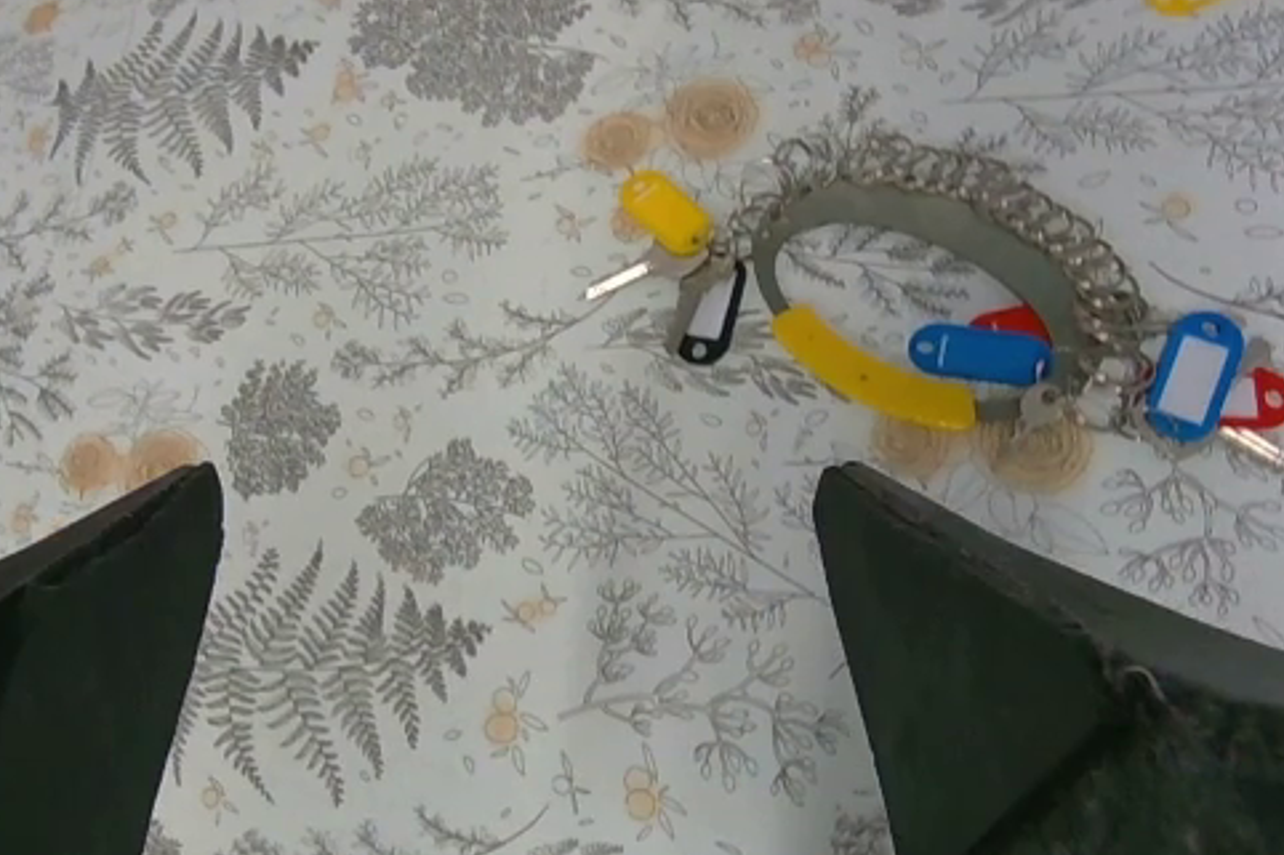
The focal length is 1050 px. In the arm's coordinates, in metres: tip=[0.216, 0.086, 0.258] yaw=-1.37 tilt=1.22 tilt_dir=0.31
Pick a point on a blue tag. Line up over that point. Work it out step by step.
Blue tag: pixel (957, 352)
Going straight down, the gripper lands at: (731, 620)
Gap right in the image ~ 0.088 m
Gap up in the image ~ 0.090 m
Image right, in the arm's axes = (cos(yaw), sin(yaw)) = (cos(-1.37), sin(-1.37)) = (0.199, -0.980)
Image up, in the arm's axes = (-sin(yaw), cos(yaw)) = (0.980, 0.199)
Move = gap right * image right + gap up * image up = 0.088 * (0.199, -0.980) + 0.090 * (0.980, 0.199) = (0.106, -0.068) m
New position = tip + move = (0.216, 0.086) + (0.106, -0.068) = (0.322, 0.018) m
Length of the move = sqrt(0.106**2 + (-0.068)**2) = 0.126 m
Already lined up (within 0.02 m)? 0.126 >= 0.02, so no
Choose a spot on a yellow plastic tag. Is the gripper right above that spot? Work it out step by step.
Yellow plastic tag: pixel (651, 195)
Going straight down, the gripper lands at: (731, 620)
Gap right in the image ~ -0.022 m
Gap up in the image ~ 0.171 m
Image right, in the arm's axes = (cos(yaw), sin(yaw)) = (cos(-1.37), sin(-1.37)) = (0.199, -0.980)
Image up, in the arm's axes = (-sin(yaw), cos(yaw)) = (0.980, 0.199)
Move = gap right * image right + gap up * image up = -0.022 * (0.199, -0.980) + 0.171 * (0.980, 0.199) = (0.163, 0.056) m
New position = tip + move = (0.216, 0.086) + (0.163, 0.056) = (0.379, 0.142) m
Length of the move = sqrt(0.163**2 + 0.056**2) = 0.172 m
Lined up (within 0.02 m)? 0.172 >= 0.02, so no
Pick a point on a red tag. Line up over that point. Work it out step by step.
Red tag: pixel (1005, 320)
Going straight down, the gripper lands at: (731, 620)
Gap right in the image ~ 0.107 m
Gap up in the image ~ 0.105 m
Image right, in the arm's axes = (cos(yaw), sin(yaw)) = (cos(-1.37), sin(-1.37)) = (0.199, -0.980)
Image up, in the arm's axes = (-sin(yaw), cos(yaw)) = (0.980, 0.199)
Move = gap right * image right + gap up * image up = 0.107 * (0.199, -0.980) + 0.105 * (0.980, 0.199) = (0.124, -0.084) m
New position = tip + move = (0.216, 0.086) + (0.124, -0.084) = (0.340, 0.002) m
Length of the move = sqrt(0.124**2 + (-0.084)**2) = 0.150 m
Already lined up (within 0.02 m)? 0.150 >= 0.02, so no
